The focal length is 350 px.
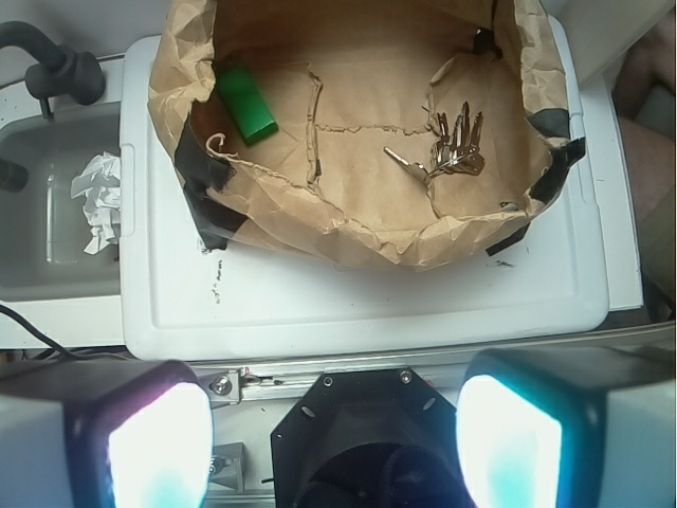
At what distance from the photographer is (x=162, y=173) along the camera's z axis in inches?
12.08

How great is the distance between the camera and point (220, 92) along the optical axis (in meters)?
0.30

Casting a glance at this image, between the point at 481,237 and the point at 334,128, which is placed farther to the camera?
the point at 334,128

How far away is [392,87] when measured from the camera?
0.31 meters

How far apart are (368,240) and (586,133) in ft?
0.90

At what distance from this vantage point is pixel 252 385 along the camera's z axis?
288 mm

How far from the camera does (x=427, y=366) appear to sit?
283mm

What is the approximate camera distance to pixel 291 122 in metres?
0.30

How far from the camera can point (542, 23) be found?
0.619 ft

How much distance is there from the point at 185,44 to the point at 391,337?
0.820ft

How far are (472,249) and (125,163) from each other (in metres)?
0.30

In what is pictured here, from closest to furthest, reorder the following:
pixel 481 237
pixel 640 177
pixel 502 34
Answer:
pixel 481 237 < pixel 502 34 < pixel 640 177

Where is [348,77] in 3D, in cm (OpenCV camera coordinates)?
(2.4, -16.2, 30.8)

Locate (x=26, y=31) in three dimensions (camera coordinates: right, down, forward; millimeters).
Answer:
(-242, -187, 250)

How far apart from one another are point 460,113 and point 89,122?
34.9 cm

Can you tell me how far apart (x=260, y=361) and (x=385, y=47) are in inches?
11.66

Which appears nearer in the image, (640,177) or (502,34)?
(502,34)

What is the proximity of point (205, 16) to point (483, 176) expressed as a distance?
0.24m

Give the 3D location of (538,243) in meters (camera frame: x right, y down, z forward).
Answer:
(0.184, -0.013, 0.289)

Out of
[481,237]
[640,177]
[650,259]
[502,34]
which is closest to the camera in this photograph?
[481,237]

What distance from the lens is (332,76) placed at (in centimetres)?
30.8

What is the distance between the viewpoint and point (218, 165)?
0.17m
